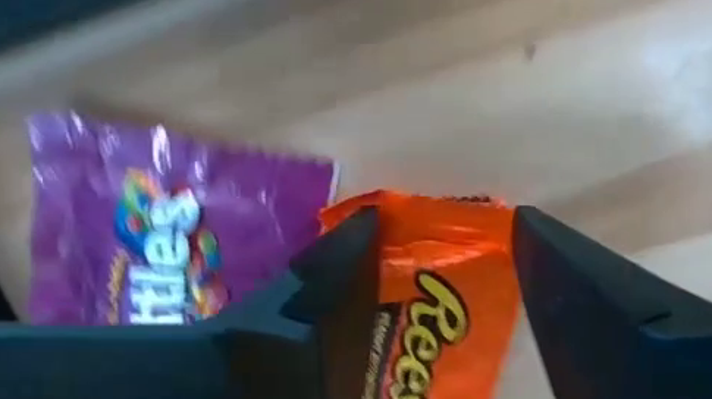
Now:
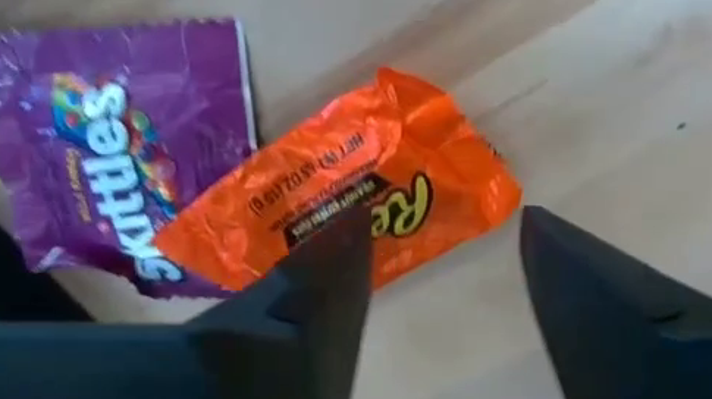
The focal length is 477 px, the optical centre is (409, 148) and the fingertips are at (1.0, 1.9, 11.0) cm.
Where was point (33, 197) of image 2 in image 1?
[60, 282]
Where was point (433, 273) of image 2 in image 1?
out of view
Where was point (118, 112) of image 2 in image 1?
[186, 227]
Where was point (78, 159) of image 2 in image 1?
[126, 263]
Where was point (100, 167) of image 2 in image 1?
[148, 278]
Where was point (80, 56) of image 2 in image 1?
[163, 157]
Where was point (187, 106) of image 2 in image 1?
[261, 238]
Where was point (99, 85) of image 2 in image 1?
[174, 193]
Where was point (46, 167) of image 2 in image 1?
[87, 261]
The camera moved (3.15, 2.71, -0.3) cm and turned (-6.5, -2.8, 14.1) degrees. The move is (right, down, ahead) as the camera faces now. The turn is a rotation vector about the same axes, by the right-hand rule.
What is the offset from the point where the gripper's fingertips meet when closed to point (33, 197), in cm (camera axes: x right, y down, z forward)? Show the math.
In image 1: (60, 282)
Lens distortion: small
Without the rotation = (60, 282) rotated by (6.5, 2.8, -14.1) degrees = (139, 295)
Disparity in x = 139 - 33 = 106 px
Pixels from centre = 139 - 409 = -270 px
Depth = (focal length · move right - pixels from centre · move ahead) / disparity = (477 · 3.15 - (-270) · (-0.3)) / 106 = (1502.55 - 81) / 106 = 1421.55 / 106 = 13.4 cm
Right of the camera = (x - centre x) · depth / focal length = (33 - 409) · 13.4 / 477 = -10.6 cm
Down from the camera = (y - centre y) · depth / focal length = (197 - 148) · 13.4 / 477 = 1.4 cm
Offset = (right, down, depth) - fingertips = (-10.6, 1.4, 13.4) - (1.0, 1.9, 11.0) = (-11.6, -0.5, 2.4) cm
Would the fingertips close on that exact spot? no
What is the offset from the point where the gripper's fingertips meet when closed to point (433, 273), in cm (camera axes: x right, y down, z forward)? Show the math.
In image 1: out of view, so can't triangulate
Depth ≈ 14.5 cm
Right of the camera = (x - centre x) · depth / focal length = (433 - 409) · 14.5 / 477 = 0.7 cm
Down from the camera = (y - centre y) · depth / focal length = (273 - 148) · 14.5 / 477 = 3.8 cm
Offset = (right, down, depth) - fingertips = (0.7, 3.8, 14.5) - (1.0, 1.9, 11.0) = (-0.3, 1.9, 3.5) cm
Would the fingertips close on that exact spot? no
